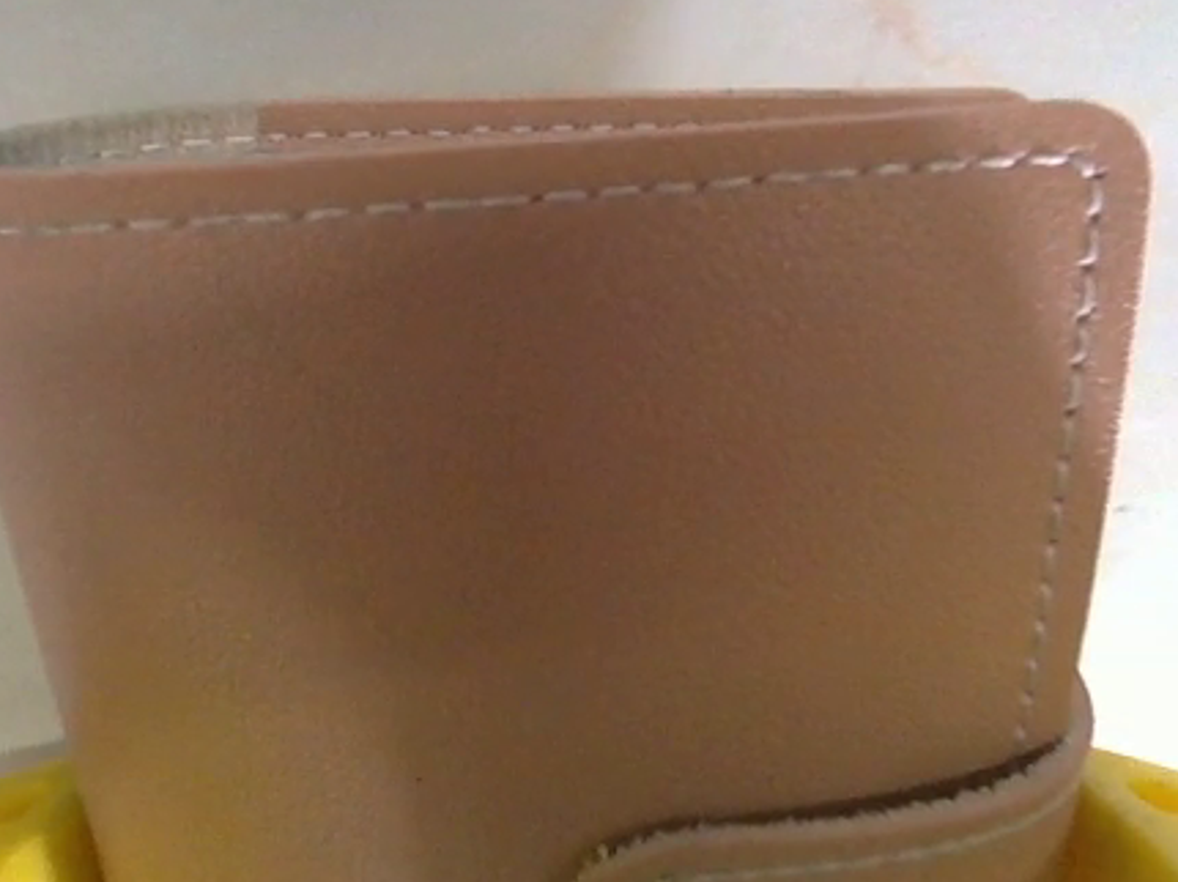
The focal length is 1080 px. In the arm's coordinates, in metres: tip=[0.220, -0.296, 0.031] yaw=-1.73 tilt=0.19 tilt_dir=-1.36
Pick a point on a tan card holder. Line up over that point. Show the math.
Tan card holder: pixel (538, 516)
Where the gripper would land: (583, 804)
Gap right in the image ≈ -0.005 m
Gap up in the image ≈ 0.036 m
Image right, in the arm's axes = (cos(yaw), sin(yaw)) = (cos(-1.73), sin(-1.73)) = (-0.159, -0.987)
Image up, in the arm's axes = (-sin(yaw), cos(yaw)) = (0.987, -0.159)
Move = gap right × image right + gap up × image up = -0.005 × (-0.159, -0.987) + 0.036 × (0.987, -0.159) = (0.036, -0.001) m
Goal = tip + move = (0.220, -0.296) + (0.036, -0.001) = (0.256, -0.297) m
Distance to move = √(0.036² + (-0.001)²) = 0.036 m
Lined up before moving (within 0.02 m)? 0.036 ≥ 0.02, so no
